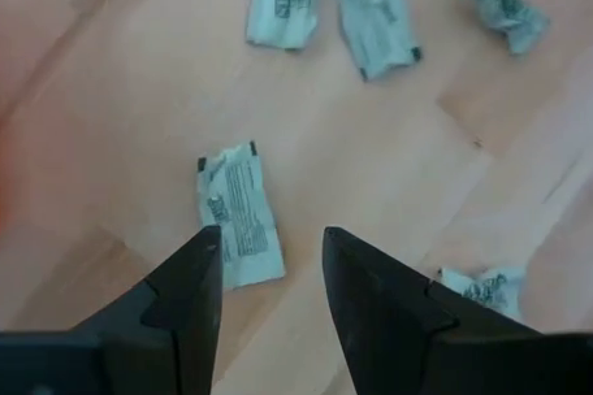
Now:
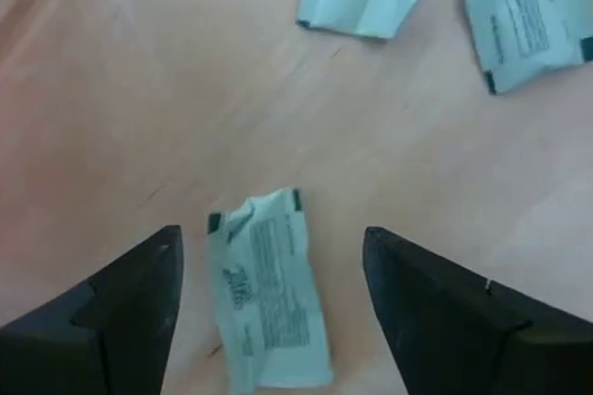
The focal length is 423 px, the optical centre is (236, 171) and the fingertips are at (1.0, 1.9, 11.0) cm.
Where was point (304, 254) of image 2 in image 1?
[261, 186]
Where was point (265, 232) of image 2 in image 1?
[234, 173]
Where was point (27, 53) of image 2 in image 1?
[76, 58]
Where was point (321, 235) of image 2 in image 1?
[271, 173]
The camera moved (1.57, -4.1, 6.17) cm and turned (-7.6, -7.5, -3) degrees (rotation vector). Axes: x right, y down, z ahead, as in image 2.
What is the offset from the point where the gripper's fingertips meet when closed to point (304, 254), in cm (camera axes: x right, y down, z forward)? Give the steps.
Same point in image 1: (261, 186)
Lens distortion: small
Corrected for the turn = (261, 186) rotated by (7.6, 7.5, 3) degrees = (318, 132)
Parallax in y = 132 - 254 = -122 px
Pixels from centre = 132 - 171 = -39 px
Depth = (focal length * move down - pixels from centre * move ahead) / parallax = (423 * (-4.1) - (-39) * 6.17) / (-122) = (-1734.3 - (-240.63)) / (-122) = -1493.67 / (-122) = 12.2 cm
Right of the camera = (x - centre x) * depth / focal length = (304 - 236) * 12.2 / 423 = 2.0 cm
Down from the camera = (y - centre y) * depth / focal length = (254 - 171) * 12.2 / 423 = 2.4 cm
Offset = (right, down, depth) - fingertips = (2.0, 2.4, 12.2) - (1.0, 1.9, 11.0) = (1.0, 0.5, 1.2) cm
Is that point where the fingertips would close? maybe
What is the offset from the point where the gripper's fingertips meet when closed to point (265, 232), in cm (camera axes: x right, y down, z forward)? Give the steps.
Same point in image 1: (234, 173)
Lens distortion: small
Corrected for the turn = (234, 173) rotated by (7.6, 7.5, 3) degrees = (291, 118)
Parallax in y = 118 - 232 = -114 px
Pixels from centre = 118 - 171 = -53 px
Depth = (focal length * move down - pixels from centre * move ahead) / parallax = (423 * (-4.1) - (-53) * 6.17) / (-114) = (-1734.3 - (-327.01)) / (-114) = -1407.29 / (-114) = 12.3 cm
Right of the camera = (x - centre x) * depth / focal length = (265 - 236) * 12.3 / 423 = 0.8 cm
Down from the camera = (y - centre y) * depth / focal length = (232 - 171) * 12.3 / 423 = 1.8 cm
Offset = (right, down, depth) - fingertips = (0.8, 1.8, 12.3) - (1.0, 1.9, 11.0) = (-0.2, -0.1, 1.3) cm
Is that point where the fingertips would close? maybe
